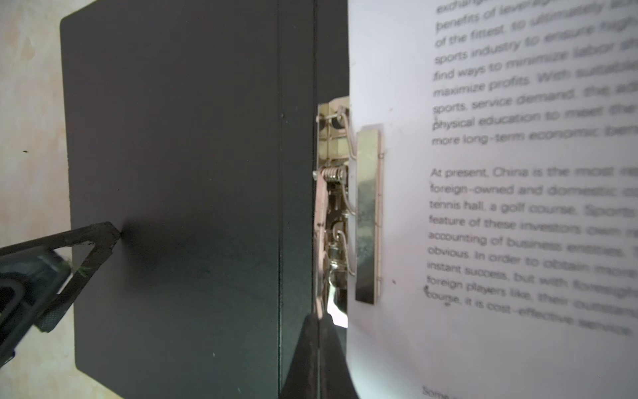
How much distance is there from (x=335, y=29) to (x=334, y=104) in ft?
0.104

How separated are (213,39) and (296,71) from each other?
6.2 cm

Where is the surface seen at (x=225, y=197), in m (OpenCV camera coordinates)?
(-0.053, -0.001, 0.129)

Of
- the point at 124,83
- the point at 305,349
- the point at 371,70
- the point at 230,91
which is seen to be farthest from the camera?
the point at 124,83

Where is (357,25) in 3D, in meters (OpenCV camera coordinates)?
(0.018, -0.070, 0.096)

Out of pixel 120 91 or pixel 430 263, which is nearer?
pixel 430 263

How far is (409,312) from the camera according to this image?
3.57 inches

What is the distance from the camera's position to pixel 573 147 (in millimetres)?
72

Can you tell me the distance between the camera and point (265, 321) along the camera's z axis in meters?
0.121

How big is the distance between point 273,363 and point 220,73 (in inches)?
6.07

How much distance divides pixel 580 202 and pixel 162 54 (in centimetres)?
22.2

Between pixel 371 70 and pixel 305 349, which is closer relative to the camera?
pixel 305 349

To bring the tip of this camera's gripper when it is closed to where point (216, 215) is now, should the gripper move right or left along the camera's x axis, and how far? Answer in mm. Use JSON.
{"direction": "left", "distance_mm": 58}

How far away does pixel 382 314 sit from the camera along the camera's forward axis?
0.095m

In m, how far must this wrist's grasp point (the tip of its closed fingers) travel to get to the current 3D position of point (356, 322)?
0.019

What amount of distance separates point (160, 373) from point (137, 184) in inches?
5.06

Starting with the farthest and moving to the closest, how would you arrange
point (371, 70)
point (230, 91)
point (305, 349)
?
1. point (230, 91)
2. point (371, 70)
3. point (305, 349)

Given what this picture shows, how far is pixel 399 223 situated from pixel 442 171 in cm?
2.5

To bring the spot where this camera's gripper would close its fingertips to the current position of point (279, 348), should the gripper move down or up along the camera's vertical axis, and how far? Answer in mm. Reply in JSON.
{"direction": "down", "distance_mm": 24}

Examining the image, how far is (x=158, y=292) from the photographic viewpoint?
0.157 m

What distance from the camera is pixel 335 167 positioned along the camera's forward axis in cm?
10.2

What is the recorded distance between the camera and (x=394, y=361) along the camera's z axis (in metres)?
0.093

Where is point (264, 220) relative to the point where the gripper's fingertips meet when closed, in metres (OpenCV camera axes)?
(-0.027, -0.040, 0.025)

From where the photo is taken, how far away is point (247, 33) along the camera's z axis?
120 mm

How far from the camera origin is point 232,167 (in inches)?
4.96

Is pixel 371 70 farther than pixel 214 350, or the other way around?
pixel 214 350

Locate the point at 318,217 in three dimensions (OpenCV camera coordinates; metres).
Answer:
(0.001, 0.008, 0.104)
